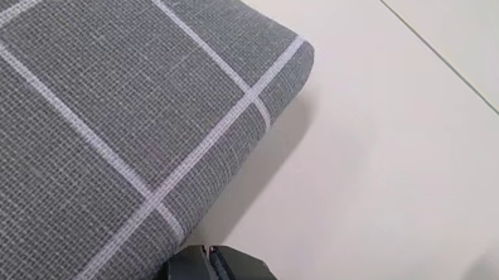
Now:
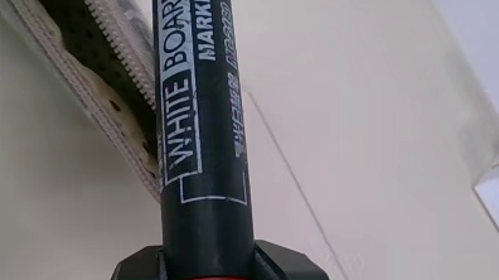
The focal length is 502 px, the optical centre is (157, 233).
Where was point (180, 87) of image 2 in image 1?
moved
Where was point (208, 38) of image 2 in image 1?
moved
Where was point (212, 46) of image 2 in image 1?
moved
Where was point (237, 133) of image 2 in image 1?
moved
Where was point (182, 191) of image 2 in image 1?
moved
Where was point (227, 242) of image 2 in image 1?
moved
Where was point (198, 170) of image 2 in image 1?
moved
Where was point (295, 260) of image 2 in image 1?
on the gripper
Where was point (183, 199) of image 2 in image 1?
moved
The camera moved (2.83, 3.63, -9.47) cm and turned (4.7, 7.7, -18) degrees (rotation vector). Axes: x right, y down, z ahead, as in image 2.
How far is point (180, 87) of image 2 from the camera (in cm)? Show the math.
Same point in image 1: it moved, so can't triangulate
Depth by eye ≈ 9.9 cm
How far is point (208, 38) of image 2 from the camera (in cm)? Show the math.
Same point in image 1: it moved, so can't triangulate
Depth by eye ≈ 10.3 cm
